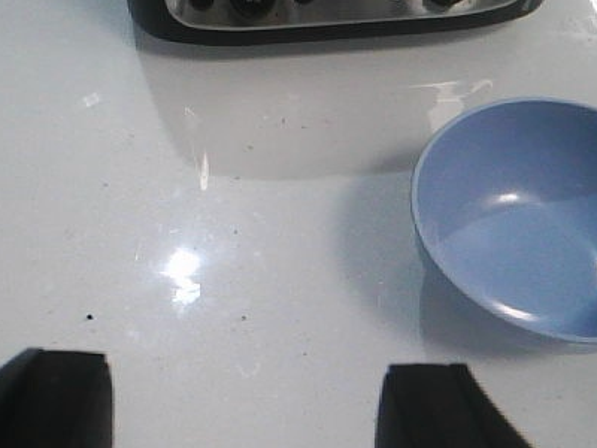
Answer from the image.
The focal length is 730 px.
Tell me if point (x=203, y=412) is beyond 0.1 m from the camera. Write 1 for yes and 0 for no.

1

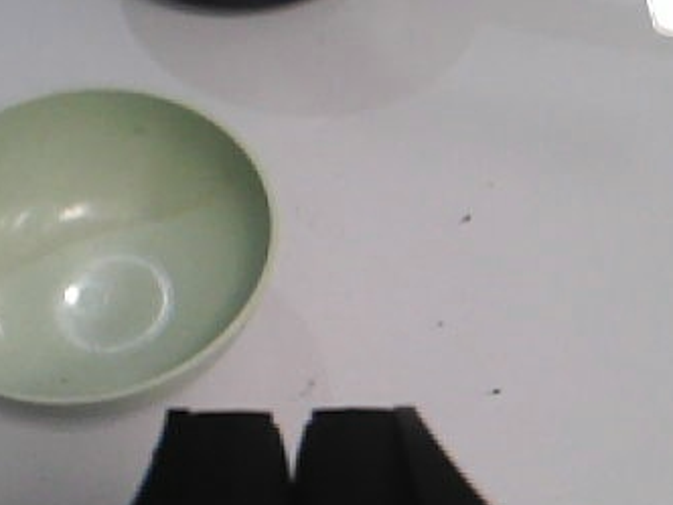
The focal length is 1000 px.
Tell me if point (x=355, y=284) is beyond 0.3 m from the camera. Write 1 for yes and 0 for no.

1

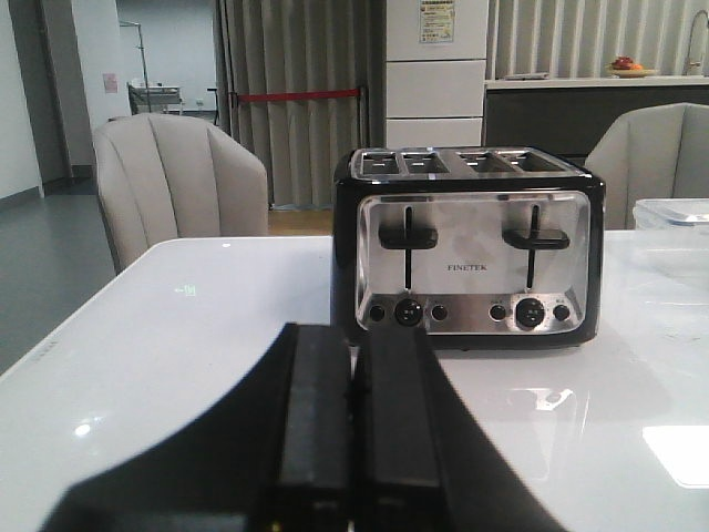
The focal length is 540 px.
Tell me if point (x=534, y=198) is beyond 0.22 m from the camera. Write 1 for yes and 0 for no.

1

